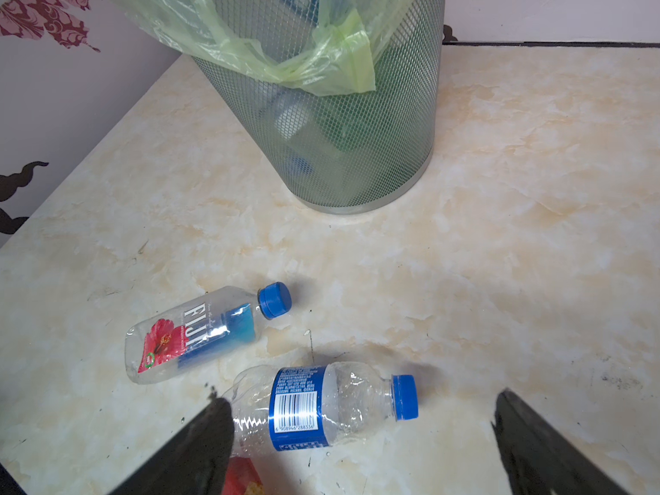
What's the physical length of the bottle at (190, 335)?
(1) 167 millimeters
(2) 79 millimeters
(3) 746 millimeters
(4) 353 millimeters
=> 1
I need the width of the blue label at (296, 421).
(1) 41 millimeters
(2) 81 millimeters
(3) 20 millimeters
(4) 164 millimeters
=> 1
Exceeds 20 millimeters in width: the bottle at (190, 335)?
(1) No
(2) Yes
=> 2
